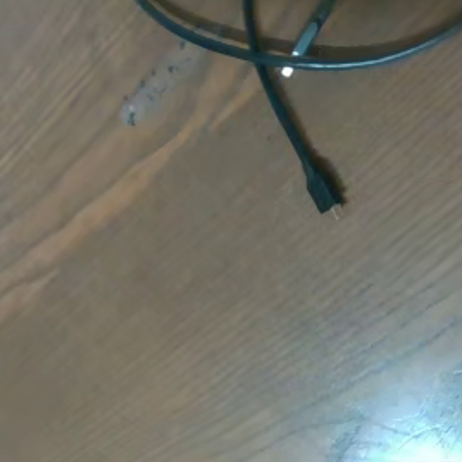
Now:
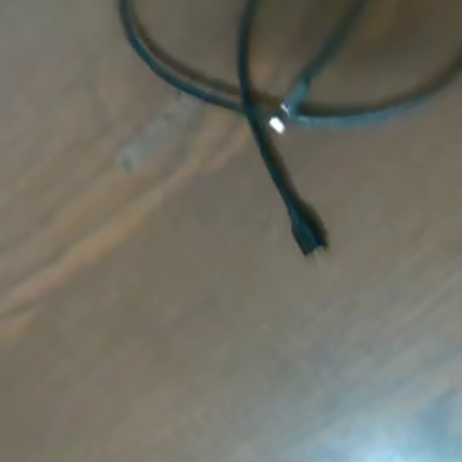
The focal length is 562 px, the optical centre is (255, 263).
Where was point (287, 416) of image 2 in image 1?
[307, 379]
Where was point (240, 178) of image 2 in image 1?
[251, 131]
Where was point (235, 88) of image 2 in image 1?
[241, 34]
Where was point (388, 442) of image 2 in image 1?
[413, 405]
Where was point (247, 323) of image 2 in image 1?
[263, 284]
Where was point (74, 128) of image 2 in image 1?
[77, 84]
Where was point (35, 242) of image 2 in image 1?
[44, 206]
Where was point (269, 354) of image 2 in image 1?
[287, 316]
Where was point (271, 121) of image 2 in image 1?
[281, 68]
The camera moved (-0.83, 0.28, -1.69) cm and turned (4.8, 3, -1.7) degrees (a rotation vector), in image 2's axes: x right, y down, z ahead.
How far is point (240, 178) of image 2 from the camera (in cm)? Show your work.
Same point in image 1: (251, 131)
Lens distortion: small
Corrected for the turn = (251, 131) rotated by (-4.8, -3, 1.7) degrees = (225, 179)
Shift in x = 225 − 240 = -15 px
Pixels from centre = 225 − 255 = -30 px
Depth = (focal length × move right − pixels from centre × move ahead) ÷ shift = (562 × (-0.83) − (-30) × (-1.69)) ÷ (-15) = (-466.46 − 50.7) ÷ (-15) = -517.16 ÷ (-15) = 34.5 cm
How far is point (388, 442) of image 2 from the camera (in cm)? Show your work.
Same point in image 1: (413, 405)
Lens distortion: small
Corrected for the turn = (413, 405) rotated by (-4.8, -3, 1.7) degrees = (380, 458)
Shift in y = 458 − 442 = 16 px
Pixels from centre = 458 − 263 = 195 px
Depth = (focal length × move down − pixels from centre × move ahead) ÷ shift = (562 × 0.28 − 195 × (-1.69)) ÷ 16 = (157.36 − (-329.55)) ÷ 16 = 486.91 ÷ 16 = 30.4 cm
